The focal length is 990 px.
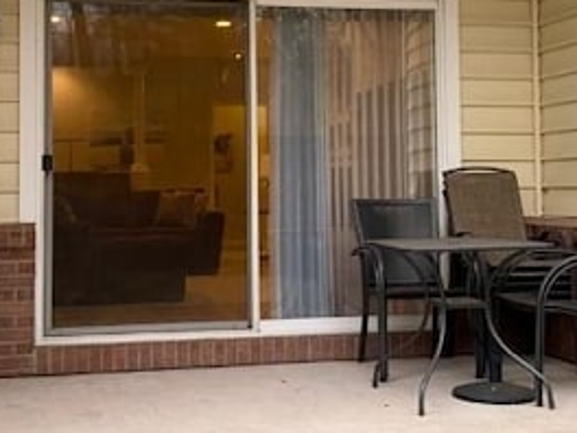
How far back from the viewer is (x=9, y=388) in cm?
445

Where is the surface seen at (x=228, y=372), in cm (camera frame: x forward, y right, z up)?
(478, -29, -74)

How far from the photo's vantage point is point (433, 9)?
5.24 meters

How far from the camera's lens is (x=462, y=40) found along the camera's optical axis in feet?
17.1

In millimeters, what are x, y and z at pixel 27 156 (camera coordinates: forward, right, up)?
(4698, -1253, 289)

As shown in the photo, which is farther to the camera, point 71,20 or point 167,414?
point 71,20

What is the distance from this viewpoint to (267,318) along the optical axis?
5.08 meters

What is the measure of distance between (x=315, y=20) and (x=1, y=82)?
164 centimetres

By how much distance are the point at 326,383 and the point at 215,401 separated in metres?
0.59

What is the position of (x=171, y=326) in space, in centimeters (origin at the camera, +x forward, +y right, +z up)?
(494, -58, -54)

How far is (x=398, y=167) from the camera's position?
17.4ft

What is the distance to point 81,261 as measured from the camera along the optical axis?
4.84m

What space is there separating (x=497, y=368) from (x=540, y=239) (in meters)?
0.95

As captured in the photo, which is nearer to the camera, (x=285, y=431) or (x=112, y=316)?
(x=285, y=431)

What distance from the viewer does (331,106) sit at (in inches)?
204

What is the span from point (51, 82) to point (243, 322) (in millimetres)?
1535

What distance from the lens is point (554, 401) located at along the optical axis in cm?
412

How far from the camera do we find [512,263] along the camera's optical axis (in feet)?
14.8

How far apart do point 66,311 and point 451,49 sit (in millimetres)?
2397

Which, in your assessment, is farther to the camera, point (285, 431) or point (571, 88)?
point (571, 88)

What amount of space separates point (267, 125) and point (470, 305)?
4.73 feet
